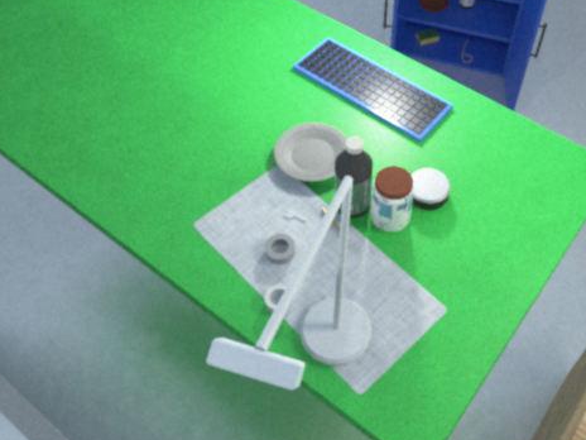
1. Straight-line distance, the can seen at (430, 189) to the point at (37, 118) in meters?
0.85 m.
2. is the keyboard seen at (374, 89) nearer to camera compared to the bottle seen at (360, 175)
True or false?
False.
3. Give me the range from the camera to the can seen at (430, 189). (in meters)
1.27 m.
4. How far from the camera would you say the point at (331, 73) is in meters?
1.49 m.
